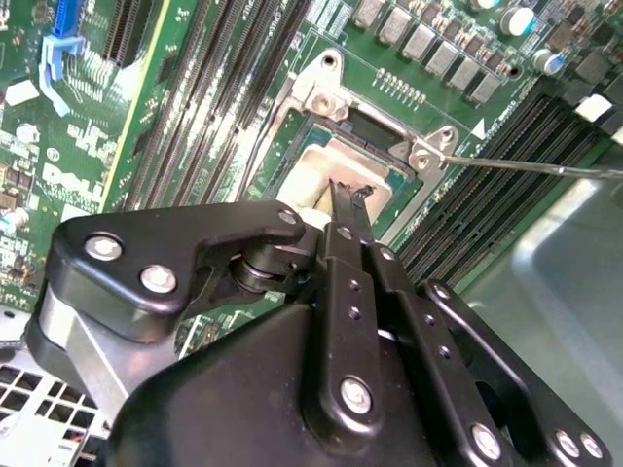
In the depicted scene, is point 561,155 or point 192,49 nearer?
point 192,49

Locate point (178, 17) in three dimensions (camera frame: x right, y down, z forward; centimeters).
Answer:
(-4.0, -6.5, 11.7)

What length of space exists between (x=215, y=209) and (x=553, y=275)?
148 mm

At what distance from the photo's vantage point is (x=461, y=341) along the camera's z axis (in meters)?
0.105

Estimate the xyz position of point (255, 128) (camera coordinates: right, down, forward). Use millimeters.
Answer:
(-22, -41, 153)

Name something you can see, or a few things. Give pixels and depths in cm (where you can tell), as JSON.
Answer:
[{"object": "cpu", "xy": [316, 164], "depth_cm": 15.4}, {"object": "thin wire locking lever", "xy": [525, 166]}]

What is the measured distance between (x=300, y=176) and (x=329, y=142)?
1.8 centimetres

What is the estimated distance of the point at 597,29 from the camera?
0.446 ft

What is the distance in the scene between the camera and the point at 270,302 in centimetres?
20.4

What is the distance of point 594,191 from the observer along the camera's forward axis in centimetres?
16.5

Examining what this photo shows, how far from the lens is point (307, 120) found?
150 mm

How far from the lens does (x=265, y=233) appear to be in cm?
10.2

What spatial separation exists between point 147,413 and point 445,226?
15.4 cm

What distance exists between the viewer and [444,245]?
0.601 feet

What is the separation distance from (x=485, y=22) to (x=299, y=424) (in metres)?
0.143

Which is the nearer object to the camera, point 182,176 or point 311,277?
point 311,277

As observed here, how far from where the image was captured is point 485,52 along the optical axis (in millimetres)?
139

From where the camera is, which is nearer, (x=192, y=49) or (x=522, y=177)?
(x=192, y=49)
